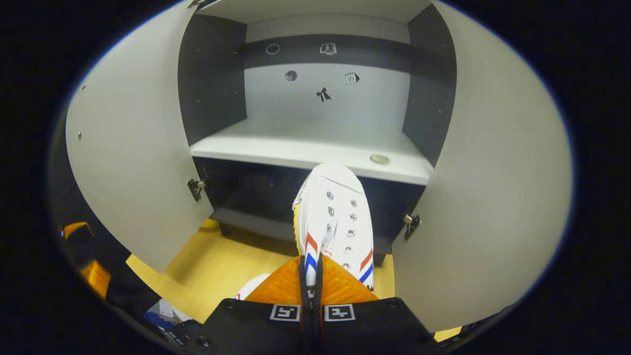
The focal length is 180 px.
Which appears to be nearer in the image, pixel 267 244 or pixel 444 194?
pixel 444 194

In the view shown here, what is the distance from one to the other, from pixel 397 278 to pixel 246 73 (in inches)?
27.88

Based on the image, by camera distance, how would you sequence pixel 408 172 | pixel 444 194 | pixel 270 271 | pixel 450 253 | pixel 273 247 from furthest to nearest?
1. pixel 273 247
2. pixel 270 271
3. pixel 408 172
4. pixel 444 194
5. pixel 450 253

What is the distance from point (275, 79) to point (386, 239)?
560mm

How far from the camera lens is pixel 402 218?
0.309 meters

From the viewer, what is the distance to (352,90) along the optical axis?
418 millimetres

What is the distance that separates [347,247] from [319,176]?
0.257 feet

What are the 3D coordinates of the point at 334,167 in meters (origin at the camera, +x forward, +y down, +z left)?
(0.178, -0.012, -0.020)

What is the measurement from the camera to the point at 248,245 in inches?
17.02

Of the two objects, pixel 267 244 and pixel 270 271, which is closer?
pixel 270 271

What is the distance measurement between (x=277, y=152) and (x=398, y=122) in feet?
1.208

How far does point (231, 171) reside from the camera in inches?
18.42

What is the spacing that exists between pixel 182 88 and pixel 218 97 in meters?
0.130

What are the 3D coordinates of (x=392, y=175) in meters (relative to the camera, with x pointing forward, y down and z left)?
(0.237, -0.004, -0.112)

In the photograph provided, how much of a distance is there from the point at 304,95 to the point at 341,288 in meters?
0.503

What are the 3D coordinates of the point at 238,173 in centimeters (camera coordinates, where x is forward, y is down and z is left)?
(51.1, -1.6, 24.0)

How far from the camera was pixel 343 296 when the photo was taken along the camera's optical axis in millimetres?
77

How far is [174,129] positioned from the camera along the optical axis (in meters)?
0.246

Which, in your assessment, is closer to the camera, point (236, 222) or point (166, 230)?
point (166, 230)

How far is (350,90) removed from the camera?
418 mm

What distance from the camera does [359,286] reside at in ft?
0.286

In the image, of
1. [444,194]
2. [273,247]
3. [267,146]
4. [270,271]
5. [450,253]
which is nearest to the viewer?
[450,253]

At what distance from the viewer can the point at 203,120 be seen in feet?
1.078
